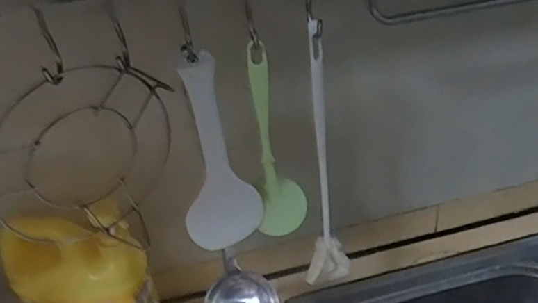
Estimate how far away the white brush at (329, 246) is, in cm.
46.3
